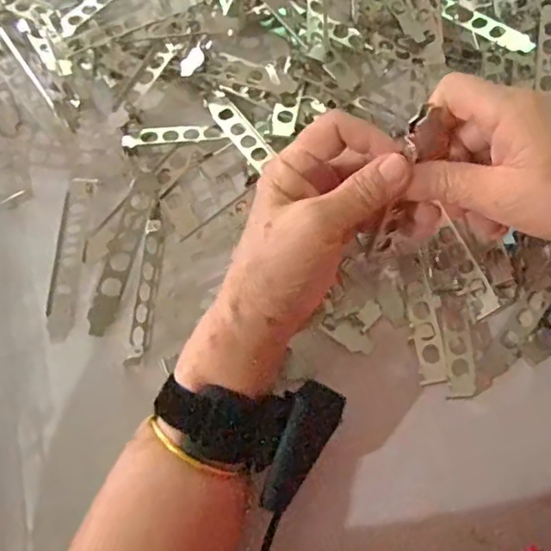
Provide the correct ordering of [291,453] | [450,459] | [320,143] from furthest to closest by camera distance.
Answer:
[450,459] > [291,453] > [320,143]

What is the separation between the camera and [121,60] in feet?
1.49

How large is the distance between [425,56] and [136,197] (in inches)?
10.15

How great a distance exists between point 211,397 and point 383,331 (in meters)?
0.14

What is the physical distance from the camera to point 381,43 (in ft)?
1.39

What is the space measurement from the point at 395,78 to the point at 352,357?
23.4cm

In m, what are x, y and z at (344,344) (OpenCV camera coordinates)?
(0.051, 0.047, 0.382)

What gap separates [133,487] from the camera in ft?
1.03

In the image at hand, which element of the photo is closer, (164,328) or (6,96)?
(164,328)

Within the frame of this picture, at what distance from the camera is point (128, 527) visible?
309mm

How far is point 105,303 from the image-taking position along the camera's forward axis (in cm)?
41.5

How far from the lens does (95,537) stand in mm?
311

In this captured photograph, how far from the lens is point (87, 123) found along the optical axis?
1.497 ft

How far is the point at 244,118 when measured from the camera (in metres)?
0.42

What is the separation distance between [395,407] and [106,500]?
183 mm

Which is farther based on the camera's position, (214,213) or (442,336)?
(214,213)

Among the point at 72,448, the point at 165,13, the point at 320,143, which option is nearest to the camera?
the point at 320,143

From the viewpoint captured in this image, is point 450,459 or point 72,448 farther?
point 72,448

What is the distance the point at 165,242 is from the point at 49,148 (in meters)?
0.13

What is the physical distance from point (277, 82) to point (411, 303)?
20.0 centimetres

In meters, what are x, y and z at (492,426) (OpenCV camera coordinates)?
(0.152, 0.104, 0.367)

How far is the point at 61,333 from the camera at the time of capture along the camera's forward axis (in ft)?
1.39

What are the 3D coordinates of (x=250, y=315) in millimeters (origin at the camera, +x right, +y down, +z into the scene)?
(-11, 20, 301)
